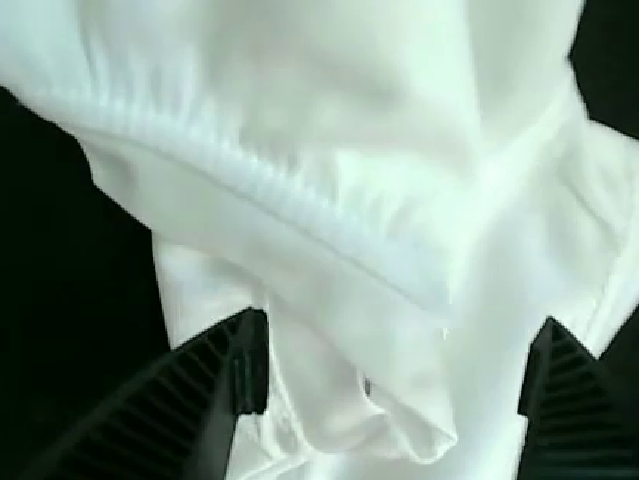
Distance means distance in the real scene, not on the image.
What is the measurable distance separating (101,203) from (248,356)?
61mm

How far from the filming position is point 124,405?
0.333ft

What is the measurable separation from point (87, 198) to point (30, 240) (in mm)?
20

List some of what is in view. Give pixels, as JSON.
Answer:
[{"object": "shirt", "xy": [307, 101]}]

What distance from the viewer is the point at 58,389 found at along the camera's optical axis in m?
0.19

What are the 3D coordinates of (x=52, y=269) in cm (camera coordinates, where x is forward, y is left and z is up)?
(16.7, 6.7, -0.7)

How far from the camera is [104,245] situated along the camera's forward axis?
163 millimetres

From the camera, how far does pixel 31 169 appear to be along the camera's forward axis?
0.15 metres

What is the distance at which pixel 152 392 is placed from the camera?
10.6 centimetres

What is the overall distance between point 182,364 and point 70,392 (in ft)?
0.29

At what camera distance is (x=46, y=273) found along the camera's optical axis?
0.548 ft

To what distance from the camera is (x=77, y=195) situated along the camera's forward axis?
0.16 metres

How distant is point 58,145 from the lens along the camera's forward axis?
0.486 feet

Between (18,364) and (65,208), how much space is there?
52 mm

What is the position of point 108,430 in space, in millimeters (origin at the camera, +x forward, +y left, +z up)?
(96, 31, -28)
